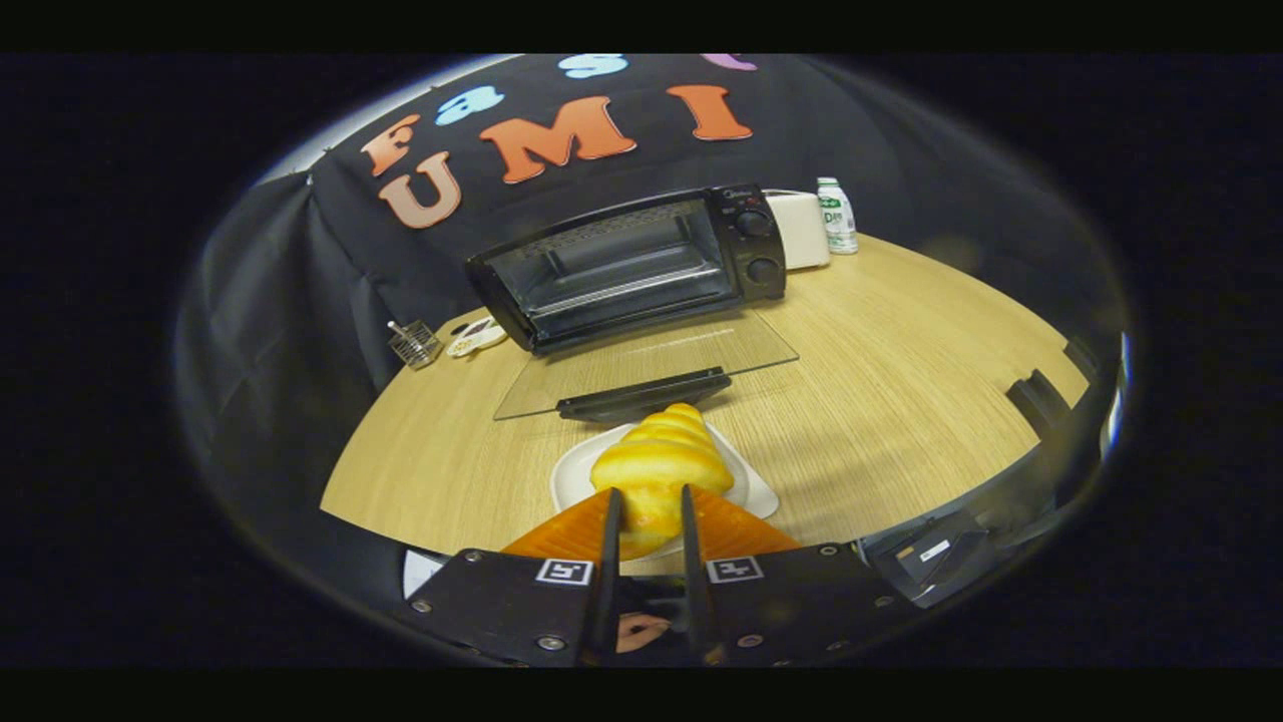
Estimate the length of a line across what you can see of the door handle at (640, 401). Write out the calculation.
True size ≈ 14.5 cm
Endpoints: (562, 418), (731, 382)
Apparent size = √((731 - 562)² + (418 - 382)²) = 173 px
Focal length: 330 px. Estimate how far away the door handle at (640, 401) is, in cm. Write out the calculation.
Depth = focal length × true size / apparent size = 330 × 14.5 / 173 = 27.7 cm
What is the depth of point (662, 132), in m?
0.62
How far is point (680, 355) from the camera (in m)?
0.36
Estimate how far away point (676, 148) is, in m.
0.66
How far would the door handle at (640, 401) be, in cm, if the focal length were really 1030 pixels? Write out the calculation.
Depth = focal length × true size / apparent size = 1030 × 14.5 / 173 = 86.3 cm
